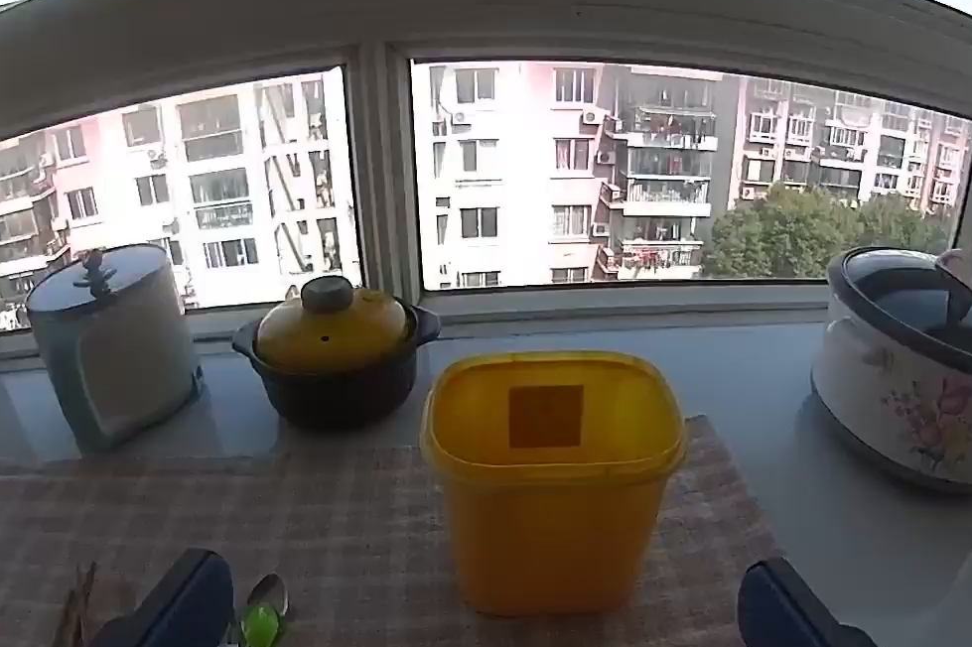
If you swept your gaze across the photo from one side edge to the other, which edge, right or left, should you start from to reach the green plastic spoon at (263, 623) as late as possible?
Answer: right
Moving rightward in the image from the green plastic spoon at (263, 623), is the gripper heading away from or toward the floral rice cooker at (935, 368)?
Answer: toward
Cropping in from just one edge, from which edge, top or bottom, would the green plastic spoon at (263, 623) survive longer than the floral rice cooker at (935, 368)?
Answer: top
Is it true that the floral rice cooker at (935, 368) is anywhere but the left half of the image?
Answer: yes
